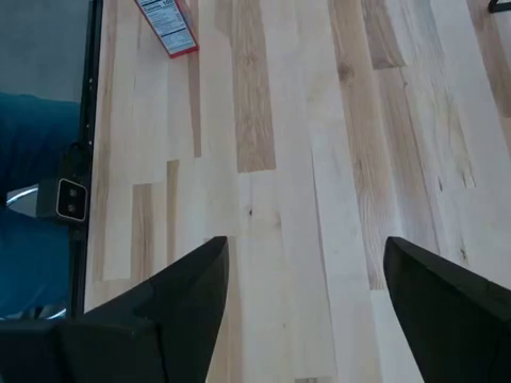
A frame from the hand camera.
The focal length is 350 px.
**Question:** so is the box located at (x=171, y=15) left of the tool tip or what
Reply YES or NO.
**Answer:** YES

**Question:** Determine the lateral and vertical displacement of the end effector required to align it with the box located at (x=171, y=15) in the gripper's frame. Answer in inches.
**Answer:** left by 5.2 inches; up by 4.3 inches

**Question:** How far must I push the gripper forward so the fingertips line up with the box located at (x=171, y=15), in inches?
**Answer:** 13.8 inches

